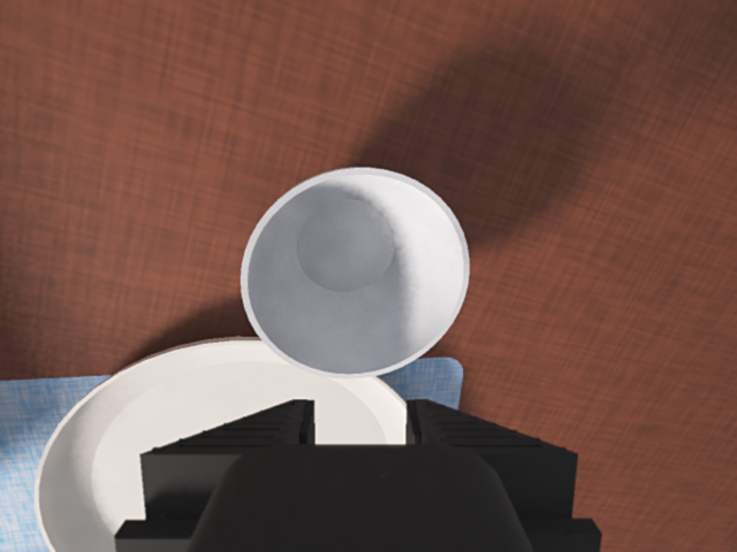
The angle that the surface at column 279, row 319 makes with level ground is 67°.
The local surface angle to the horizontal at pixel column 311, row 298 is 55°.
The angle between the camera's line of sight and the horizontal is 64°.
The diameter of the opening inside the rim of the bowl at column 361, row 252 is 0.09 m.
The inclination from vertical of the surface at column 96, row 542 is 68°.
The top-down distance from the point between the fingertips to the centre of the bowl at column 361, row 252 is 0.03 m.
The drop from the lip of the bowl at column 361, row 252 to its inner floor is 0.04 m.
